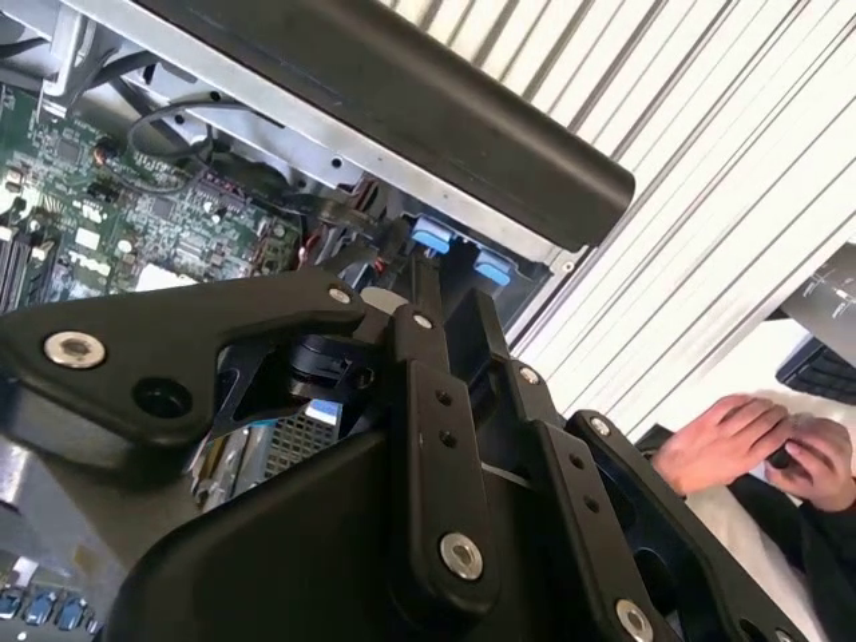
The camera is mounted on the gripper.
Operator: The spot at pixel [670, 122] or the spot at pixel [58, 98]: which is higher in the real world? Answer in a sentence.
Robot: It's the spot at pixel [58, 98].
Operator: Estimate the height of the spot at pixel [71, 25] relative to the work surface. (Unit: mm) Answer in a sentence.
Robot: Its height is 145 mm.
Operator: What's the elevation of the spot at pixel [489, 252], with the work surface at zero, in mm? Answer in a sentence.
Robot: Its height is 143 mm.
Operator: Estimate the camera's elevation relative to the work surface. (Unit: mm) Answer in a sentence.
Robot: The camera is at 347 mm.
